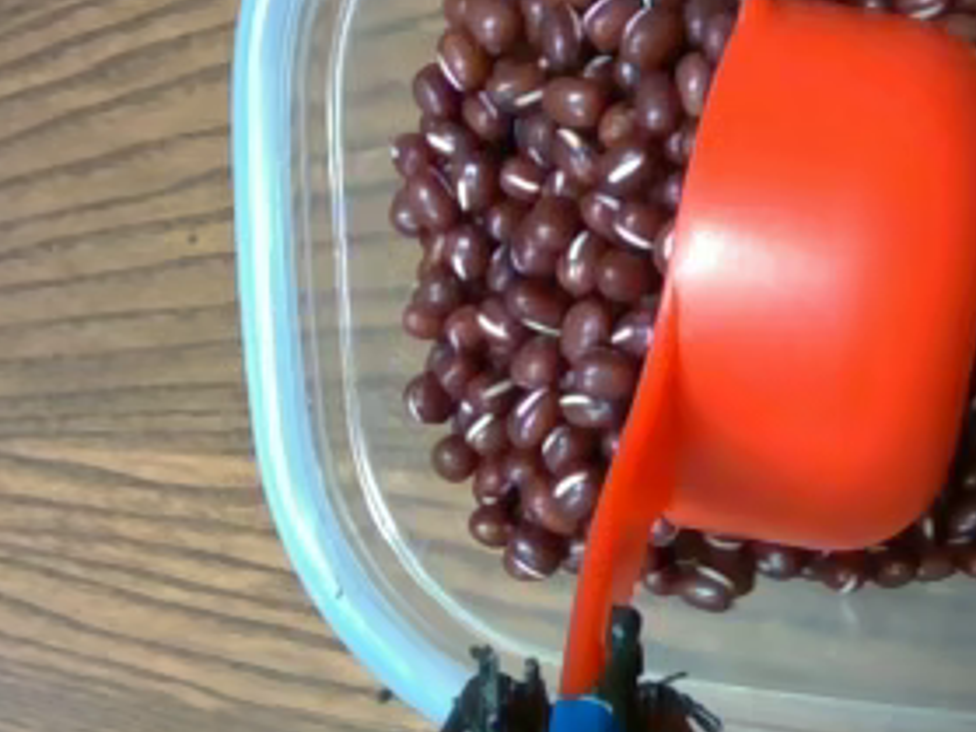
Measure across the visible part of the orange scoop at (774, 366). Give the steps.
Physical size ≈ 3.2 cm
Endpoints: (654, 334), (961, 417)
Size in the image = √((961 - 654)² + (417 - 334)²) = 318 px
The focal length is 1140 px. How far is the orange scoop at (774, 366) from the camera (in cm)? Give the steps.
Depth = focal length · physical size / size in the image = 1140 · 3.2 / 318 = 11.5 cm
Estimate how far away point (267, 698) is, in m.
0.235
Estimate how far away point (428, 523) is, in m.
0.208
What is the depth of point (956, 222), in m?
0.107
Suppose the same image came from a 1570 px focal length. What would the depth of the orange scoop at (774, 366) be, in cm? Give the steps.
Depth = focal length · physical size / size in the image = 1570 · 3.2 / 318 = 15.8 cm
